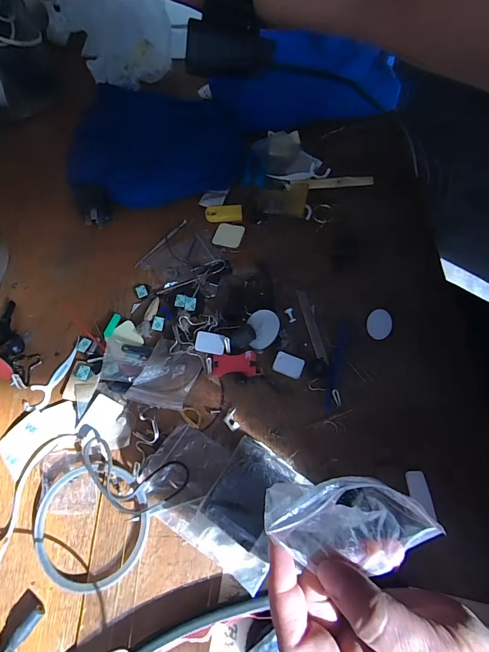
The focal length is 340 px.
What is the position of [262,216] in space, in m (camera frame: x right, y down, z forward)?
(0.020, -0.120, 0.372)

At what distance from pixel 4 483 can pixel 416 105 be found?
57.3cm

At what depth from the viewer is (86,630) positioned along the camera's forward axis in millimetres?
234

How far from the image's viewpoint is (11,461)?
280 millimetres

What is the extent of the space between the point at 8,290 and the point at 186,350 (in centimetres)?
19.9

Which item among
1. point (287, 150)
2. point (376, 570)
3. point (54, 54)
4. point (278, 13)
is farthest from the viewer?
point (54, 54)

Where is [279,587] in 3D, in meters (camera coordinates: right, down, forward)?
(0.016, 0.122, 0.158)

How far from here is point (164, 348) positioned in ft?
1.01

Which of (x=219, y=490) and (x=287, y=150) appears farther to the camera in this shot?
(x=287, y=150)

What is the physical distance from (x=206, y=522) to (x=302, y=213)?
0.31 metres

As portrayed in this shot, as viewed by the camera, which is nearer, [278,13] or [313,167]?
[278,13]

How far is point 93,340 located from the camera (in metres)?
0.32

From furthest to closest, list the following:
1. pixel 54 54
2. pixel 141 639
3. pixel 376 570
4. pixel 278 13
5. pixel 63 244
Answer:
pixel 54 54
pixel 63 244
pixel 278 13
pixel 141 639
pixel 376 570

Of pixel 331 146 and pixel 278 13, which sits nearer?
pixel 278 13

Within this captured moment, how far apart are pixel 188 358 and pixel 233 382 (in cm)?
4.5

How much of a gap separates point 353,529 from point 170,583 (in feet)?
0.50

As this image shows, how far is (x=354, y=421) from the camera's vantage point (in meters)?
0.28

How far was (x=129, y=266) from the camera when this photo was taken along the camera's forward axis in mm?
353

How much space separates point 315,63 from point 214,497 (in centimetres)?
44.8

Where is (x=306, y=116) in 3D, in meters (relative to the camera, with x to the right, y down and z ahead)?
(0.076, -0.256, 0.415)

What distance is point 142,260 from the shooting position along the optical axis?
353 millimetres

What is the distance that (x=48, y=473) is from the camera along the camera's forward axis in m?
0.28

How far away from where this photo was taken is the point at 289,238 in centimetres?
36.2
